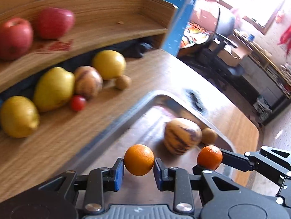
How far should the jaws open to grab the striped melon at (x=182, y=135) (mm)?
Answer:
54 millimeters.
